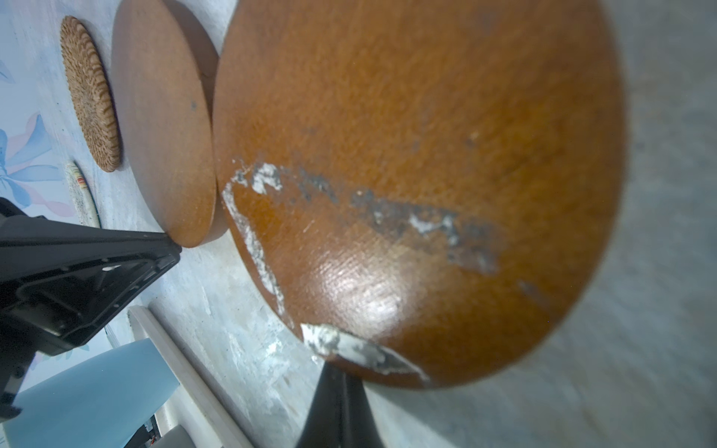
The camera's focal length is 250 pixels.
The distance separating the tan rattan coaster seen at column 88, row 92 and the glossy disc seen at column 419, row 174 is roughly 27.3 centimetres.
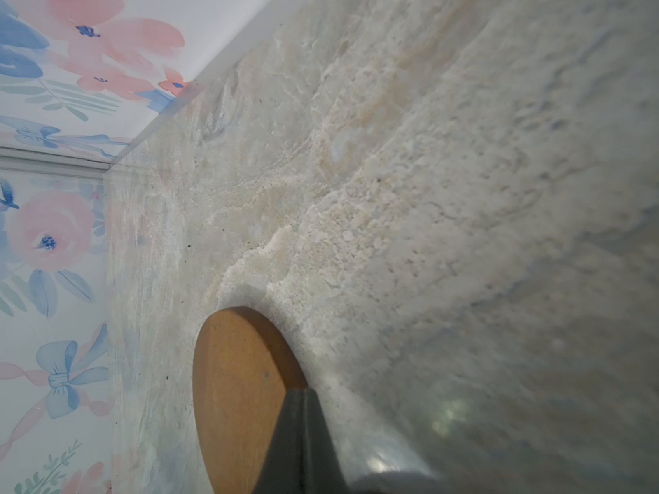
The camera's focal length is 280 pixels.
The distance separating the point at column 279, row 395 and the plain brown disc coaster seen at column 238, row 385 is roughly 3.2 centimetres.
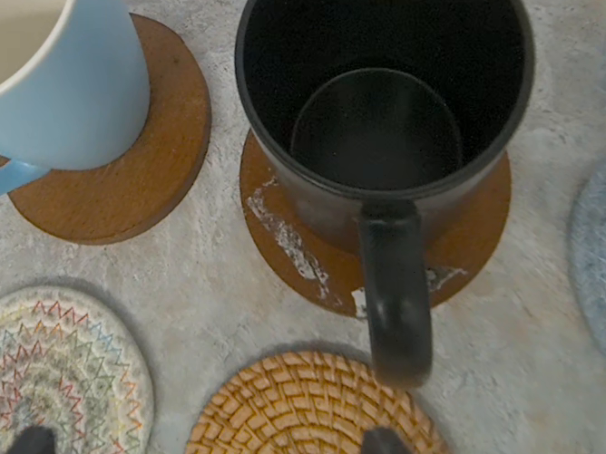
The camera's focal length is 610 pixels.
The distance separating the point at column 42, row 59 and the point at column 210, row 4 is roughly 14.3 centimetres.
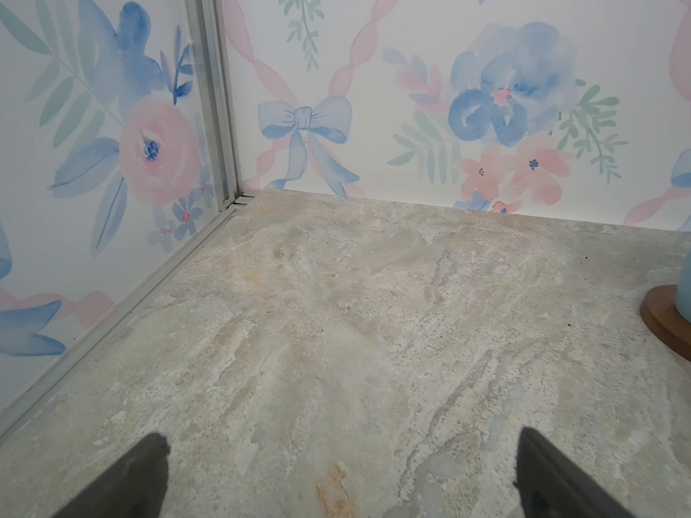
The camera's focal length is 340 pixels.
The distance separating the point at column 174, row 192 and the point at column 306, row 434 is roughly 36.1 centimetres.
